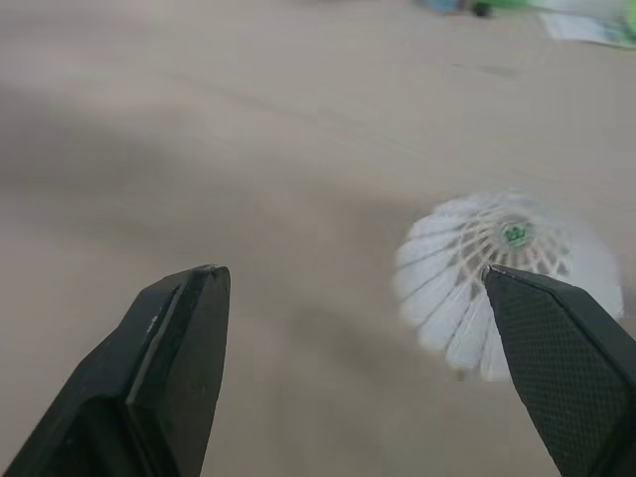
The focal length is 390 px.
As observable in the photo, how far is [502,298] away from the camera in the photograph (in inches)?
3.77

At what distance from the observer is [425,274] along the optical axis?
17.2 cm

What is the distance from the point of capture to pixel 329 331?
0.463 ft

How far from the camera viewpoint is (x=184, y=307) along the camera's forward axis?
2.80 inches

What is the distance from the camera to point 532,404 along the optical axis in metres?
0.08

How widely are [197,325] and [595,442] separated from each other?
0.07 meters

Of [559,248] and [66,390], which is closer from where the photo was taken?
[66,390]

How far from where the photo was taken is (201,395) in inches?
2.87

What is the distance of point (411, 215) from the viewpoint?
19.7cm

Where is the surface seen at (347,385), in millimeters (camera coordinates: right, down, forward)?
(9, 44, 120)

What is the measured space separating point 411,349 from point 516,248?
8.4 centimetres

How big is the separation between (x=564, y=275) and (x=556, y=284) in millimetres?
114

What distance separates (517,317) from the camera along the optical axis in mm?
88

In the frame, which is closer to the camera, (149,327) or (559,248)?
(149,327)

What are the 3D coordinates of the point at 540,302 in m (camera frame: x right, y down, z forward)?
(0.045, 0.013, 0.078)

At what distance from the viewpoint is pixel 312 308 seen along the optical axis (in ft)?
0.48

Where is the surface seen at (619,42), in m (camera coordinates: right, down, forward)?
(0.334, -0.219, 0.431)

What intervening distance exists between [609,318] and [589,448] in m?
0.02

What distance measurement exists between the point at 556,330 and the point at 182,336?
0.07 meters

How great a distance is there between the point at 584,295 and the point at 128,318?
85 millimetres
